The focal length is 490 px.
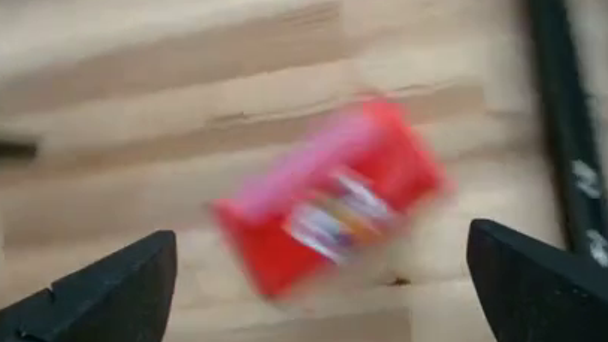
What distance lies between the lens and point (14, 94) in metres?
0.305

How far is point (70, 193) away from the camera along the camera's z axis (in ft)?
0.988

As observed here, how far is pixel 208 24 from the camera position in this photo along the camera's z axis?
299 millimetres

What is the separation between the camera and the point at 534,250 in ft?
0.298

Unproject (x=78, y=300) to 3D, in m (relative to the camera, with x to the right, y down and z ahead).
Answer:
(-0.032, 0.018, 0.067)

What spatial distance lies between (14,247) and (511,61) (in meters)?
0.325

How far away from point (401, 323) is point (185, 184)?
0.494 ft

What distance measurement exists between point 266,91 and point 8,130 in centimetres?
17.2

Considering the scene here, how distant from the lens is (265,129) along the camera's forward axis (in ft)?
0.967

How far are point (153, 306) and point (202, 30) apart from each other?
24.0 centimetres

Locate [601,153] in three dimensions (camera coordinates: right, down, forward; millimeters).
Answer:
(156, -10, 264)

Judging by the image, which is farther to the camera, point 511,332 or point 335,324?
point 335,324

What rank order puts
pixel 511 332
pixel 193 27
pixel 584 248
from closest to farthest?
pixel 511 332 < pixel 584 248 < pixel 193 27

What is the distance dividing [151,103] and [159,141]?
2.4 centimetres

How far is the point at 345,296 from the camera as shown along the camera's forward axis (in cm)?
28.6

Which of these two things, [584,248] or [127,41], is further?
[127,41]

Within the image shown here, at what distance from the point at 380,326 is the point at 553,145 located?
0.138 m

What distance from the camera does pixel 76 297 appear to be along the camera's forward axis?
0.224ft

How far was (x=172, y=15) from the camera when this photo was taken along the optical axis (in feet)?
0.984

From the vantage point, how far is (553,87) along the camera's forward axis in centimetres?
26.6

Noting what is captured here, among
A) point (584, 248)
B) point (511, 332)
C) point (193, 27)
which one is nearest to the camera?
point (511, 332)

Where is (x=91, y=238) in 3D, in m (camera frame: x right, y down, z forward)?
(-0.133, 0.042, 0.299)

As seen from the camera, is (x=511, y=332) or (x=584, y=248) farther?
(x=584, y=248)
